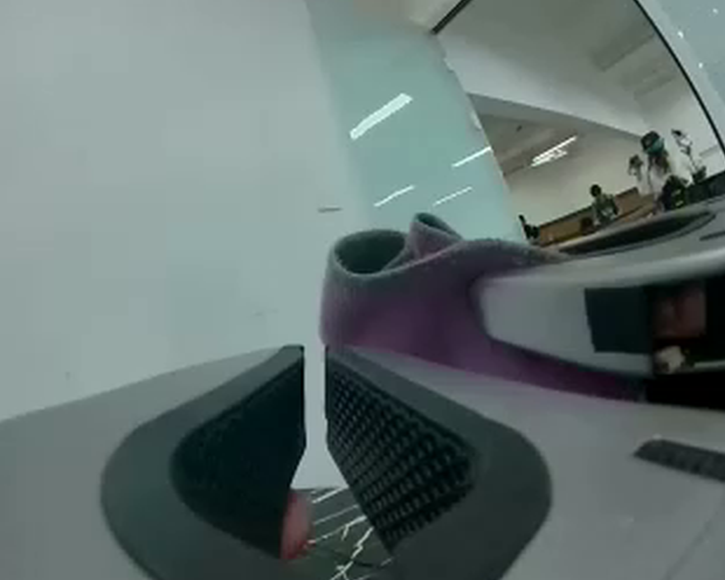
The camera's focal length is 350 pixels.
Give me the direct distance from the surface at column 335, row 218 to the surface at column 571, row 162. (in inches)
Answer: roughly 192.3 inches
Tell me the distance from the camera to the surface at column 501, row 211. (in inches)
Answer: roughly 59.9 inches
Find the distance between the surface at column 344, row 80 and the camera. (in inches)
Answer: roughly 45.1 inches
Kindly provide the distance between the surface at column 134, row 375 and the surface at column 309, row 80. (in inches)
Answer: roughly 41.2 inches
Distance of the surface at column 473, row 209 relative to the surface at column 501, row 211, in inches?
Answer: roughly 7.7 inches
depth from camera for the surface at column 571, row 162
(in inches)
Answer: roughly 178.5 inches
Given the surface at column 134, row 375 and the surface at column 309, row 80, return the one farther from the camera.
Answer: the surface at column 309, row 80
